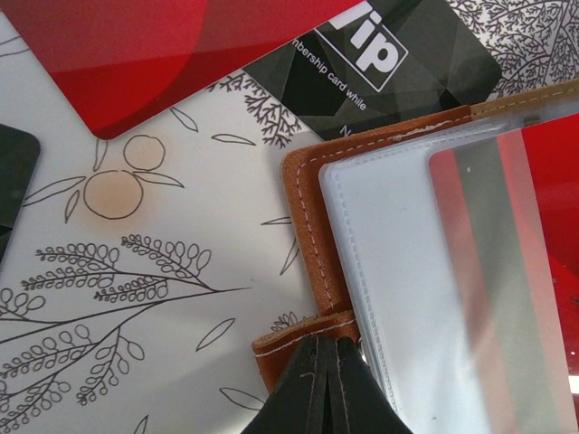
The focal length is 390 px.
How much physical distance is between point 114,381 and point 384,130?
3.44 inches

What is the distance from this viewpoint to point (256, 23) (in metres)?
0.09

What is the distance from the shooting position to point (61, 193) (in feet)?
0.28

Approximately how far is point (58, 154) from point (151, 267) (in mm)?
30

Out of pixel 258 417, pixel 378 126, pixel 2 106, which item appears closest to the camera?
pixel 258 417

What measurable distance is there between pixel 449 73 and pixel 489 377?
0.08m

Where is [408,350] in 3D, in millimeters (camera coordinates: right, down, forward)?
(29, 33, 94)

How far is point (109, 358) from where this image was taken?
8.8 centimetres

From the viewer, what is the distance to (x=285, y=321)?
0.10 m

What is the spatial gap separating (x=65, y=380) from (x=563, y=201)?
0.396 ft

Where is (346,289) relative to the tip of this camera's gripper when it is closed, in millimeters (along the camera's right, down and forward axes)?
(5, -16, 2)

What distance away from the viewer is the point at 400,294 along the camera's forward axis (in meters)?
0.09

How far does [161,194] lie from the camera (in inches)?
3.50

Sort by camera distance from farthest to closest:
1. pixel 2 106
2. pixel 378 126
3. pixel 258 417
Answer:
pixel 378 126
pixel 2 106
pixel 258 417

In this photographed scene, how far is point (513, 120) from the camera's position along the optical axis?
9.2cm

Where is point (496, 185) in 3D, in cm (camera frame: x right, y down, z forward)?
(5.1, -0.8, 9.2)

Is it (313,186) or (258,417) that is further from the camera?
(313,186)

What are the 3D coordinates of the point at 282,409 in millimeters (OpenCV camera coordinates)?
(-1, 30, 61)

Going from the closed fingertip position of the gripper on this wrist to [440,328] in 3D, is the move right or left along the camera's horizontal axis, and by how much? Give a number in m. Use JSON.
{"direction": "right", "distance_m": 0.028}

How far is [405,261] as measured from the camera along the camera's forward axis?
92 millimetres

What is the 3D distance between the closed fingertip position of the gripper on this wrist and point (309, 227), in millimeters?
32

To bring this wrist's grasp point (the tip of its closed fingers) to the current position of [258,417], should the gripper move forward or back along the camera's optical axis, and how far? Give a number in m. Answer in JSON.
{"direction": "back", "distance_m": 0.035}

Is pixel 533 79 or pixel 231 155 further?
pixel 533 79

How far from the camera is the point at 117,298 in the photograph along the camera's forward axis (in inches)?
3.47

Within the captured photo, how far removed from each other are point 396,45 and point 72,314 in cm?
10.1

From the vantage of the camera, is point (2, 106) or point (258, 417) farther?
point (2, 106)

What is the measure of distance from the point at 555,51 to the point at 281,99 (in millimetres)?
92
